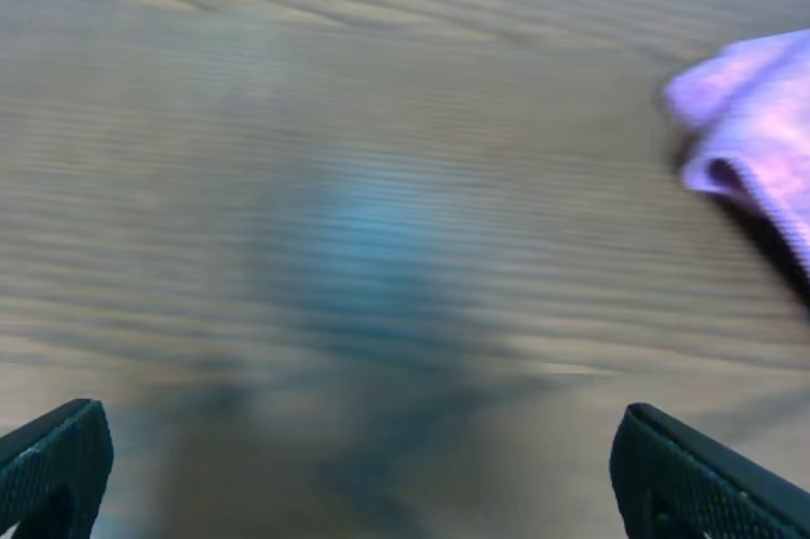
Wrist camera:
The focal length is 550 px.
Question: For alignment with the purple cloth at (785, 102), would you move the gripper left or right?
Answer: right

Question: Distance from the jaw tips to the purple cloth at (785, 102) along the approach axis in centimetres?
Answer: about 19.1 centimeters

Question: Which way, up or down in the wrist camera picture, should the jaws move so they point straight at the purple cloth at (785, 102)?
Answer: up

